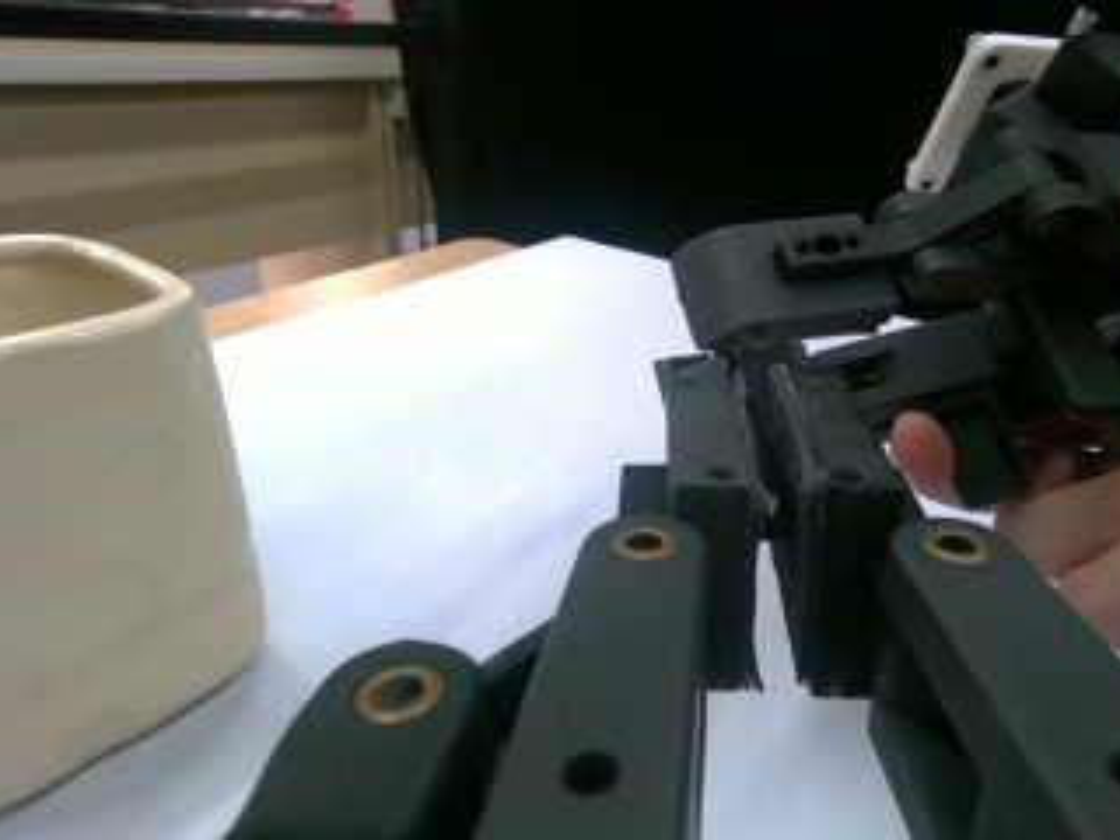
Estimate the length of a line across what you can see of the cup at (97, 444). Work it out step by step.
Physical span ≈ 12.6 cm
Edge pixels: (97, 757), (98, 243)
Span in the image = sqrt((98 - 97)^2 + (757 - 243)^2) = 514 px
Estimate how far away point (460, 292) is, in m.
0.499
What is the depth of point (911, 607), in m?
0.071
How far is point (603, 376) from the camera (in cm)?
40.3
